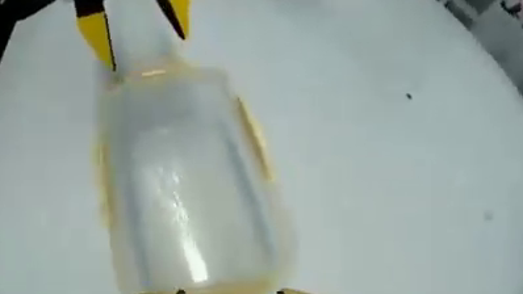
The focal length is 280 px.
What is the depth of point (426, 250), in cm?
22.7
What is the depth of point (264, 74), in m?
0.321
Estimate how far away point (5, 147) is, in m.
0.255
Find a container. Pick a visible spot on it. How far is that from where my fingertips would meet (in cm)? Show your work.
Where the fingertips would meet: pixel (249, 283), depth ≈ 12.8 cm
Container: pixel (193, 210), depth ≈ 23.7 cm
Forward = object depth - fingertip depth = 23.7 - 12.8 = 10.9 cm
Right of the fingertips ≈ -3.9 cm
Down from the fingertips ≈ -2.0 cm
Total distance = sqrt(forward^2 + right^2 + down^2) = sqrt(10.9^2 + (-3.9)^2 + (-2.0)^2) = 11.7 cm
